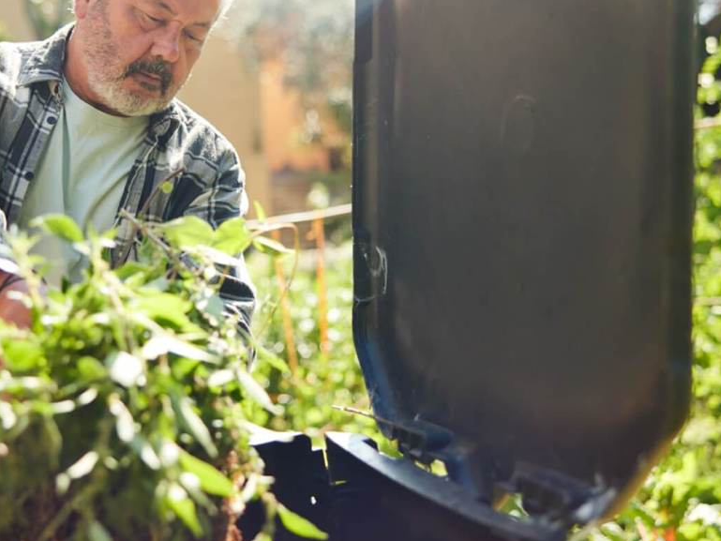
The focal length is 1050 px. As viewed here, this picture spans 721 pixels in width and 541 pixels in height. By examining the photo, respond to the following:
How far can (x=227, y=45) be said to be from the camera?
2616 centimetres

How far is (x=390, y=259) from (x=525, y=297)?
0.32 m

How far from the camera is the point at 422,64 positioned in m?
1.65

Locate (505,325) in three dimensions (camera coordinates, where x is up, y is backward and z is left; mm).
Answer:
(-78, -1504, -204)

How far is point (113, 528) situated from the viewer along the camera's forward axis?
3.68 ft

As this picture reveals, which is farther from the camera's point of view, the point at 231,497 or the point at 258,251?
the point at 258,251

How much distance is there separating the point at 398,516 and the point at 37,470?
0.59 metres

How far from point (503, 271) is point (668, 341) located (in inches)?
10.9

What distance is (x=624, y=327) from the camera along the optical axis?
1.34m

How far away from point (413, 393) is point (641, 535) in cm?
184

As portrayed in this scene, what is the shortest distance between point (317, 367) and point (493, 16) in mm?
3551

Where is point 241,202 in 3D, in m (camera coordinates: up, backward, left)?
(0.14, -2.16, 0.25)

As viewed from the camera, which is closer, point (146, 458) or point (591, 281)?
point (146, 458)

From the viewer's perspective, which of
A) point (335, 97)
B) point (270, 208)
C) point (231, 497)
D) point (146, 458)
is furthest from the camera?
point (335, 97)

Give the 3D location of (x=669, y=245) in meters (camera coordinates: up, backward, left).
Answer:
(0.03, -1.30, -0.37)

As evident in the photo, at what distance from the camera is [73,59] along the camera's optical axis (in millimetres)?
2165

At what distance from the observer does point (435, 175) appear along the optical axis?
5.39 ft

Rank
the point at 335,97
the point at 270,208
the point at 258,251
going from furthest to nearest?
the point at 335,97 → the point at 270,208 → the point at 258,251

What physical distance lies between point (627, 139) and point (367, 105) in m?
0.54

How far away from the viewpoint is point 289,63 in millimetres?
27896

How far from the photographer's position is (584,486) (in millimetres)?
1357

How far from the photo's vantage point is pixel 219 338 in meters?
1.28

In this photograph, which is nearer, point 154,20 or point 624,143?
point 624,143
